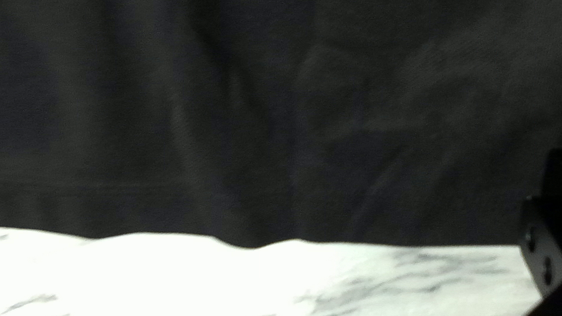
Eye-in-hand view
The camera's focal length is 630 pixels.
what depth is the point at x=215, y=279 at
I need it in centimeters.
About 24.5 centimeters

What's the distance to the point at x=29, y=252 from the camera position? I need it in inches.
About 9.9 inches

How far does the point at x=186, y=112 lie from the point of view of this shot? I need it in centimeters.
About 18.4 centimeters

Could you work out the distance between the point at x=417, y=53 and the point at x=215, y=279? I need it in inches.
About 5.0 inches

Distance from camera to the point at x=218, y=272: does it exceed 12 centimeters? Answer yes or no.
Yes

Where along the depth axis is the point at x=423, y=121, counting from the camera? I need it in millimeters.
About 176 millimeters

